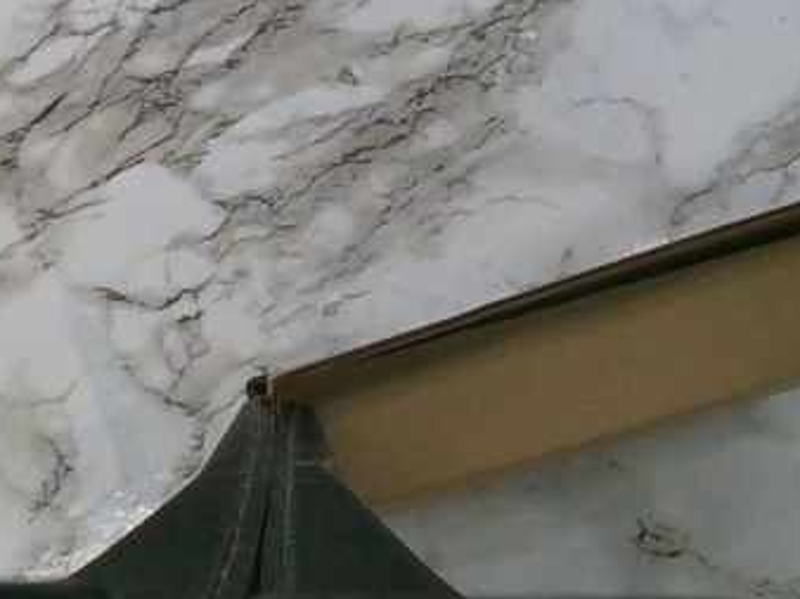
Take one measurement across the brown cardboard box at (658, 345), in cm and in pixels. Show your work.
Actual span ≈ 2.8 cm
Endpoints: (631, 259), (681, 415)
Span in pixels = √((681 - 631)² + (415 - 259)²) = 164 px
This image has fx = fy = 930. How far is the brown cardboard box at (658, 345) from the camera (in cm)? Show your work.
Depth = focal length · actual span / span in pixels = 930 · 2.8 / 164 = 15.9 cm
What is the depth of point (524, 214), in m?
0.26
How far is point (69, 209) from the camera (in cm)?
25.3
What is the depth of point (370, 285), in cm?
24.9
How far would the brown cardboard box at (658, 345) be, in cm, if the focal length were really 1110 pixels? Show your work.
Depth = focal length · actual span / span in pixels = 1110 · 2.8 / 164 = 19.0 cm
